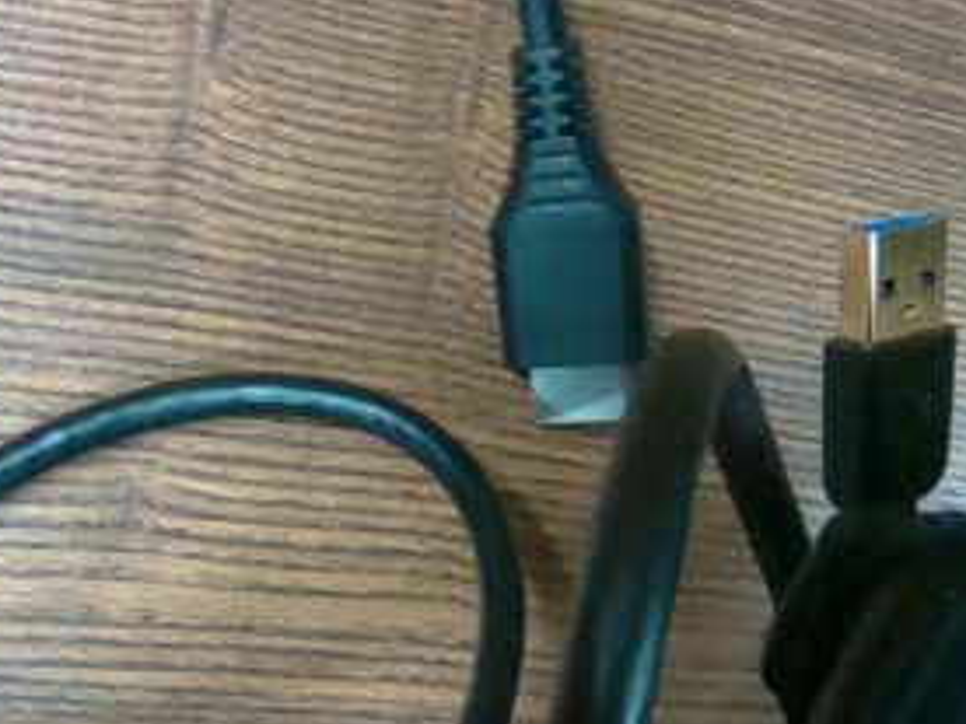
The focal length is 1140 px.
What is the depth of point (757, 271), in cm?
17.9
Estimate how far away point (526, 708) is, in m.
0.170
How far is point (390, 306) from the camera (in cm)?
16.0
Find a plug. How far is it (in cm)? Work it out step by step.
Position in the image: (568, 222)
Opposite edges: (556, 48), (576, 426)
Size in the image = √((576 − 556)² + (426 − 48)²) = 379 px
Real size ≈ 5.4 cm
Distance = focal length × real size ÷ size in the image = 1140 × 5.4 ÷ 379 = 16.2 cm
